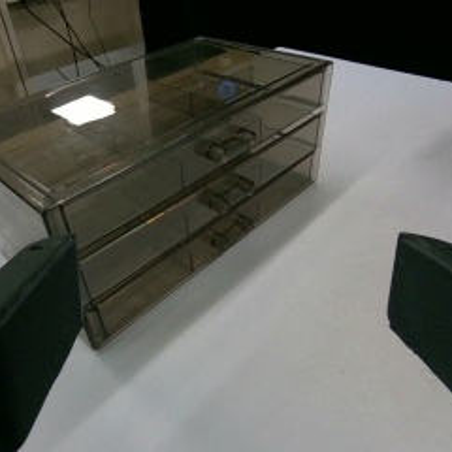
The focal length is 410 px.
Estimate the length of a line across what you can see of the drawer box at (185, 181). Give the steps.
Actual size ~ 16.5 cm
Edges: (100, 72), (233, 242)
Size in the image = sqrt((233 - 100)**2 + (242 - 72)**2) = 216 px
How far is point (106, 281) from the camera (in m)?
0.221
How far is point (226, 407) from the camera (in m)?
0.210
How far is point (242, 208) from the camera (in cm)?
29.1
